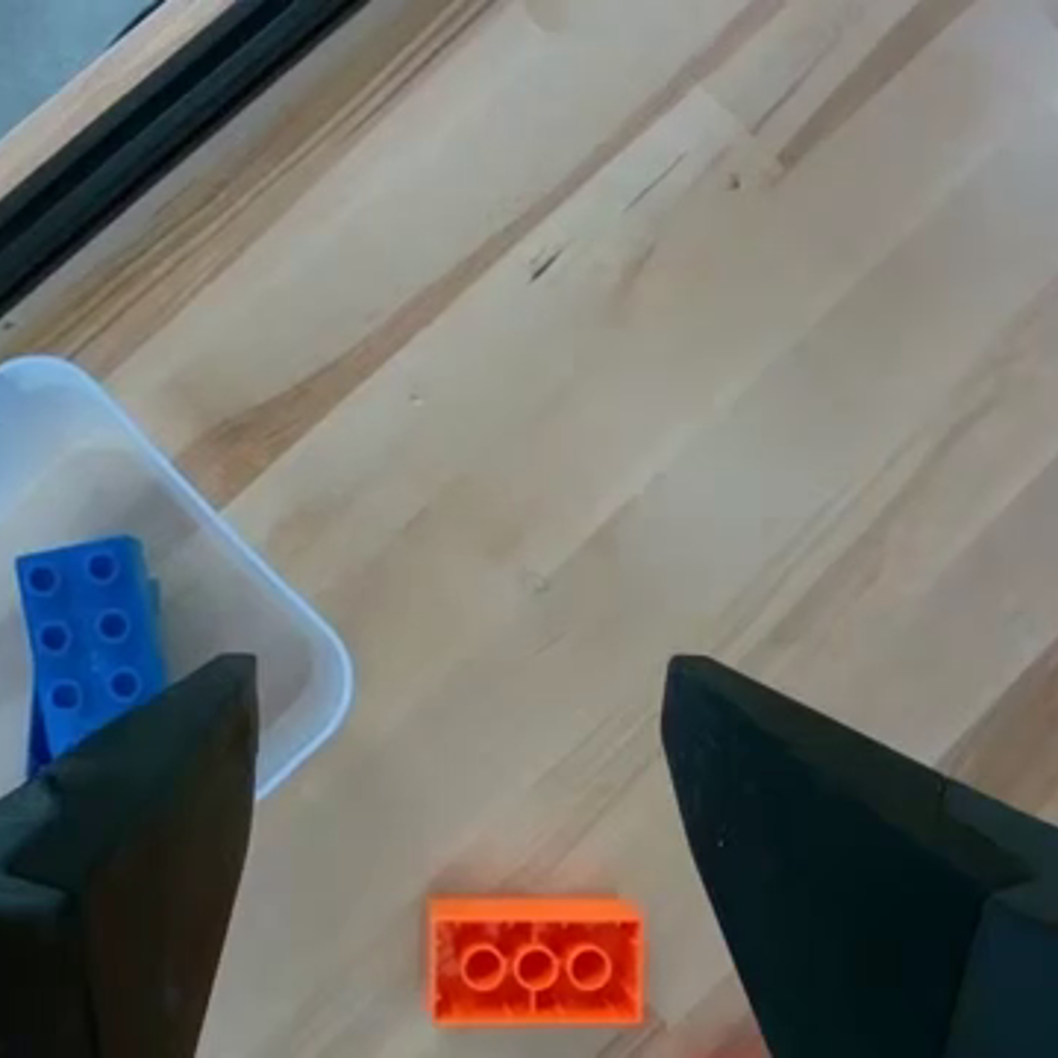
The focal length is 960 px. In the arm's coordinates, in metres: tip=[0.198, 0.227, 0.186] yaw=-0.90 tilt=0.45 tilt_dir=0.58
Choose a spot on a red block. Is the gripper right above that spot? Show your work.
Red block: pixel (539, 962)
Where the gripper would land: (401, 658)
Error right in the picture ≈ 0.041 m
Error up in the picture ≈ -0.092 m
Picture right, in the arm's axes = (cos(yaw), sin(yaw)) = (cos(-0.90), sin(-0.90)) = (0.622, -0.783)
Picture up, in the arm's axes = (-sin(yaw), cos(yaw)) = (0.783, 0.622)
Move = error right × picture right + error up × picture up = 0.041 × (0.622, -0.783) + (-0.092) × (0.783, 0.622) = (-0.047, -0.089) m
Goal = tip + move = (0.198, 0.227) + (-0.047, -0.089) = (0.151, 0.138) m
Length of the move = √((-0.047)² + (-0.089)²) = 0.101 m
Lined up (within 0.02 m)? 0.101 ≥ 0.02, so no
